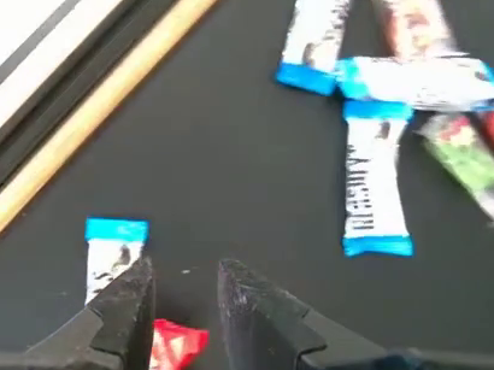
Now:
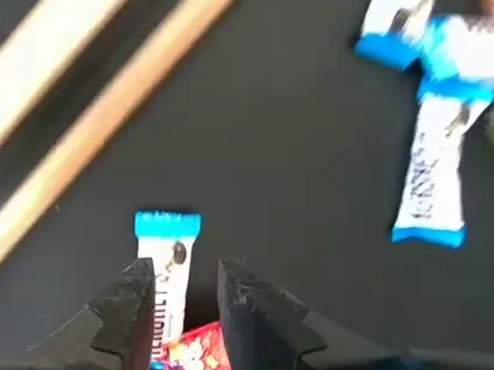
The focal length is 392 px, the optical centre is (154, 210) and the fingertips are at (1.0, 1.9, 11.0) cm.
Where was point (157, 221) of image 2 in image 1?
[106, 225]
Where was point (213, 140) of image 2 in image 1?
[161, 156]
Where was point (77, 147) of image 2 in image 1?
[42, 166]
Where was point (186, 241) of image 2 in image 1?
[132, 244]
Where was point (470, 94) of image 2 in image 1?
[389, 112]
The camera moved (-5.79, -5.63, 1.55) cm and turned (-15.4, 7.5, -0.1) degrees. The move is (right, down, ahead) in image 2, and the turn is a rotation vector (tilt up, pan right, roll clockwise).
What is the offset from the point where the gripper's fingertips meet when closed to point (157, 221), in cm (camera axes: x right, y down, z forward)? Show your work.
Same point in image 1: (106, 225)
Lens distortion: small
Corrected for the turn = (106, 225) rotated by (15.4, -7.5, 0.1) degrees = (50, 117)
Disparity in x = 50 - 157 = -107 px
Pixels from centre = 50 - 154 = -104 px
Depth = (focal length * move right - pixels from centre * move ahead) / disparity = (392 * (-5.79) - (-104) * 1.55) / (-107) = (-2269.68 - (-161.2)) / (-107) = -2108.48 / (-107) = 19.7 cm
Right of the camera = (x - centre x) * depth / focal length = (157 - 154) * 19.7 / 392 = 0.2 cm
Down from the camera = (y - centre y) * depth / focal length = (221 - 210) * 19.7 / 392 = 0.6 cm
Offset = (right, down, depth) - fingertips = (0.2, 0.6, 19.7) - (1.0, 1.9, 11.0) = (-0.8, -1.3, 8.7) cm
Between the fingers? no
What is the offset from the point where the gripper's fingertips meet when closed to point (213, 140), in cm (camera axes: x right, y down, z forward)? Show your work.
Same point in image 1: (161, 156)
Lens distortion: small
Corrected for the turn = (161, 156) rotated by (15.4, -7.5, 0.1) degrees = (108, 41)
Disparity in x = 108 - 213 = -105 px
Pixels from centre = 108 - 154 = -46 px
Depth = (focal length * move right - pixels from centre * move ahead) / disparity = (392 * (-5.79) - (-46) * 1.55) / (-105) = (-2269.68 - (-71.3)) / (-105) = -2198.38 / (-105) = 20.9 cm
Right of the camera = (x - centre x) * depth / focal length = (213 - 154) * 20.9 / 392 = 3.1 cm
Down from the camera = (y - centre y) * depth / focal length = (140 - 210) * 20.9 / 392 = -3.7 cm
Offset = (right, down, depth) - fingertips = (3.1, -3.7, 20.9) - (1.0, 1.9, 11.0) = (2.1, -5.6, 9.9) cm
Between the fingers? no
